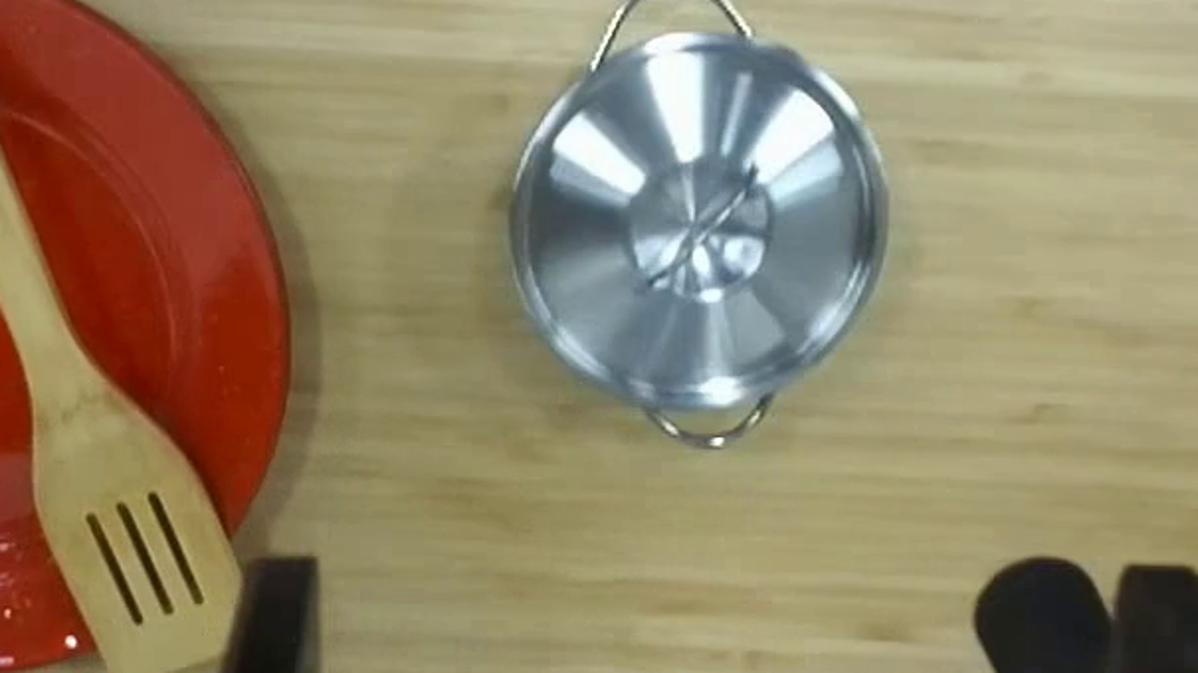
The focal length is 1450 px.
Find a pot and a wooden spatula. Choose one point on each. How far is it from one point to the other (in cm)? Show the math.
Pot: pixel (698, 208), depth ≈ 46.7 cm
Wooden spatula: pixel (133, 531), depth ≈ 52.0 cm
Gap in the image plane ≈ 22.1 cm
Depth gap = 52.0 - 46.7 = 5.3 cm
Straight-line distance = √(gap in the image plane² + depth gap²) = √(22.1² + 5.3²) = 22.7 cm
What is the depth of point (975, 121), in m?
0.508
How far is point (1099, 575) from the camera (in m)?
0.566
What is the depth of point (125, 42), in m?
0.475
